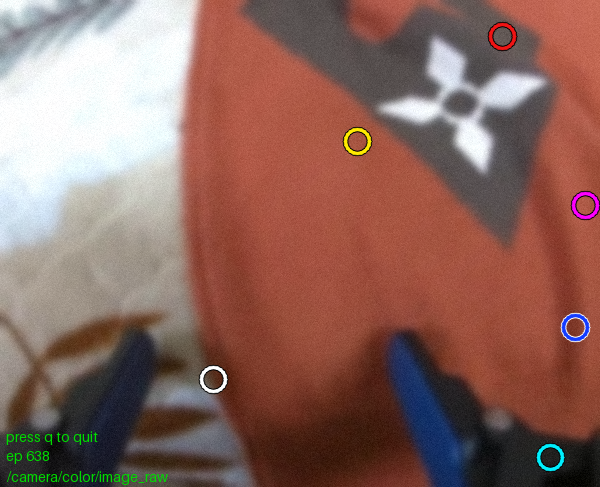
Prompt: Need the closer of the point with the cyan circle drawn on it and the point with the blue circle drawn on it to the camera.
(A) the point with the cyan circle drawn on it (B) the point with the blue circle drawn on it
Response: A

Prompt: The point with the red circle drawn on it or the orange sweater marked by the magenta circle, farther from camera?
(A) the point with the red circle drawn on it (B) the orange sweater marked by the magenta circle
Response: A

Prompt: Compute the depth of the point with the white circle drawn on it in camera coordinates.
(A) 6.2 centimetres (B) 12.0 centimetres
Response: B

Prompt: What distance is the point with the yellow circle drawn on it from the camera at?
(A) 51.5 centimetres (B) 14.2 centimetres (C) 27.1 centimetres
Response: B

